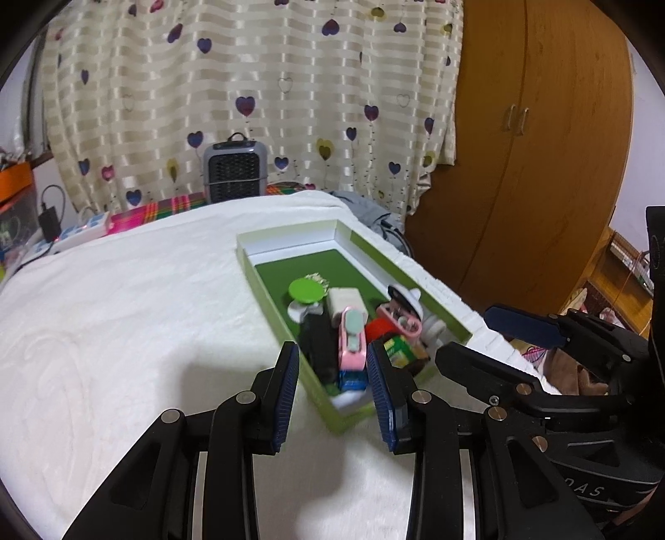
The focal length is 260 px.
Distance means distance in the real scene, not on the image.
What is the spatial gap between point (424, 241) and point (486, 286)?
1.144 feet

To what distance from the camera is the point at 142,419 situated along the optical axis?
5.44 inches

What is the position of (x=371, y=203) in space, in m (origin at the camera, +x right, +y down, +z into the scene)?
(0.109, -0.214, 0.675)

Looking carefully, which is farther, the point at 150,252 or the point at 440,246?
the point at 440,246

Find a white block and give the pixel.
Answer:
(347, 301)

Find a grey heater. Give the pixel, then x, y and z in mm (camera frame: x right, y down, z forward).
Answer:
(234, 170), at (-171, -194, 394)

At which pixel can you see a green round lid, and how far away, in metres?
(306, 290), 0.234 metres

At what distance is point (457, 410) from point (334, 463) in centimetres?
11.8

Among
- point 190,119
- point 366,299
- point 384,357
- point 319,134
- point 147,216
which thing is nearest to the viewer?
point 384,357

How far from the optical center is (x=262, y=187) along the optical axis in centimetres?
43.1

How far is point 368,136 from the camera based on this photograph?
0.839 metres

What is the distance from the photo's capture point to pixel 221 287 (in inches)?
10.58

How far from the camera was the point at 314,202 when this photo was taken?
0.445 metres

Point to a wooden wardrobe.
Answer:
(540, 146)

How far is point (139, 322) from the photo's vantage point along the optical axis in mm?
210

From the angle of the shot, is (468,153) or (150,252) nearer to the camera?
(150,252)

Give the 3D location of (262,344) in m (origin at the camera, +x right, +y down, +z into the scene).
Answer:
(-0.062, 0.057, 0.218)

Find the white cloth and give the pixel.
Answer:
(125, 312)

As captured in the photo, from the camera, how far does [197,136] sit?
512mm

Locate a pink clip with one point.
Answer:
[352, 339]

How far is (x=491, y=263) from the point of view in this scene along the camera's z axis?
2.658 ft

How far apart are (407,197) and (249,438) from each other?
102.0 cm

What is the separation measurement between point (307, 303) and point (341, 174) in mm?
695
